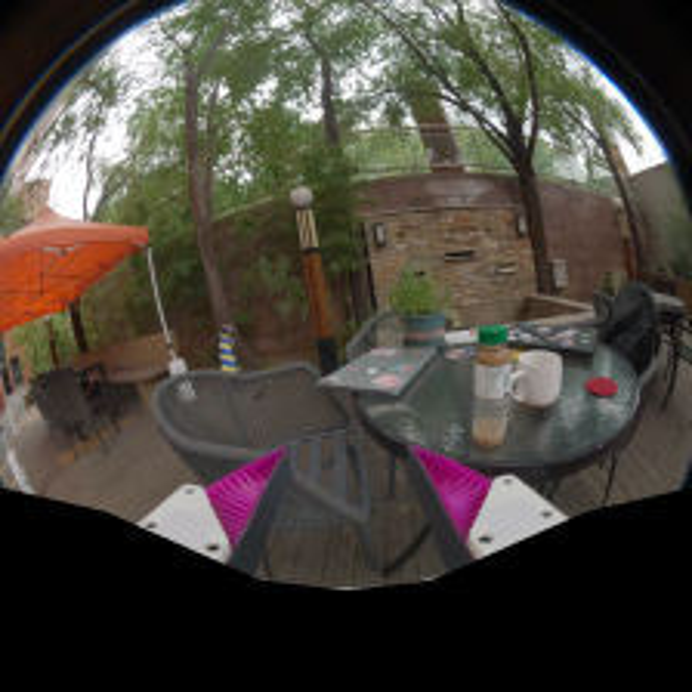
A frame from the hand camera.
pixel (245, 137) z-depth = 2.6 meters
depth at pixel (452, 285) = 3.7 meters
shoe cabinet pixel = no shoe cabinet in view
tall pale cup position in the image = (542, 381)
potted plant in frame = yes
